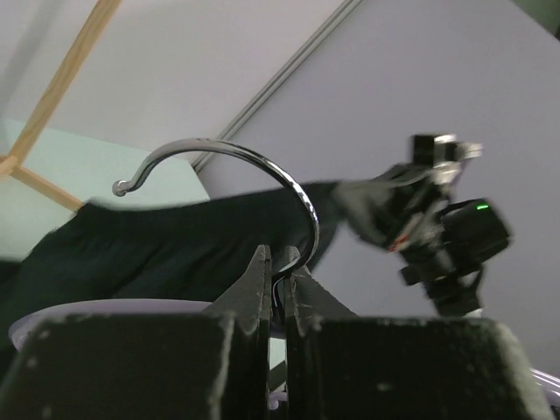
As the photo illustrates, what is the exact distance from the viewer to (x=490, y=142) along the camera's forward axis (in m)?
0.79

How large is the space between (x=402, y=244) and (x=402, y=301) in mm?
560

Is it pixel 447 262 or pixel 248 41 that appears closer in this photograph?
pixel 447 262

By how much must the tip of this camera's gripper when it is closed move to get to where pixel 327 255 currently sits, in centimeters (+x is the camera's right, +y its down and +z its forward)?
(12.8, 10.5, 81.7)

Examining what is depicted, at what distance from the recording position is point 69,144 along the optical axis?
78.5 centimetres

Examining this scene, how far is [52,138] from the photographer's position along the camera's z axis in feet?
2.49

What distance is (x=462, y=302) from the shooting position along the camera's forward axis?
1.427ft

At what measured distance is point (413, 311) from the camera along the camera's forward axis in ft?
2.80

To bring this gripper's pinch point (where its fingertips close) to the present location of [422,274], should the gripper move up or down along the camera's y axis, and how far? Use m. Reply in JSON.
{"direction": "down", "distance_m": 0.059}

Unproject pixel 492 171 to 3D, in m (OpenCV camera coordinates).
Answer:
(0.486, -0.094, 0.787)

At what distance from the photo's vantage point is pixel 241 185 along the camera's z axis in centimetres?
111.8

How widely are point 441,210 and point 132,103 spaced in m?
0.76

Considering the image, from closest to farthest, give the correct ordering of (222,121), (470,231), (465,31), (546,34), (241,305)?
(241,305), (470,231), (546,34), (465,31), (222,121)

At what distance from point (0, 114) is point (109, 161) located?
22.8 cm

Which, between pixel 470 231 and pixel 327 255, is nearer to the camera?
pixel 470 231

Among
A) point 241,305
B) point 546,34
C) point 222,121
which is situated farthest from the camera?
point 222,121

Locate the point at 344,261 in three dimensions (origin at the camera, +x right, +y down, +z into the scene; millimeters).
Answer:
(169, 134, 943)

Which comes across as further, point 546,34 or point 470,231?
point 546,34

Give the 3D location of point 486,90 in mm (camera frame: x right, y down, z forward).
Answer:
(480, -288, 800)

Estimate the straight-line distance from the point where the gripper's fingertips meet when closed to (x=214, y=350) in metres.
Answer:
0.12

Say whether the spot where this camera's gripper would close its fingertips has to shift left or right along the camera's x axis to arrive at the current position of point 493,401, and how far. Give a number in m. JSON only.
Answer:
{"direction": "right", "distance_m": 0.021}

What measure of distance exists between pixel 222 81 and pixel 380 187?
0.73 m

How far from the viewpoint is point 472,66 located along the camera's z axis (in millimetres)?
816

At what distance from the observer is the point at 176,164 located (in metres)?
1.09

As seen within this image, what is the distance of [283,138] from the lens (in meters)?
1.05

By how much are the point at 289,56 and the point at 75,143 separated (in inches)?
24.86

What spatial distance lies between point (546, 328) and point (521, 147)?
0.40 metres
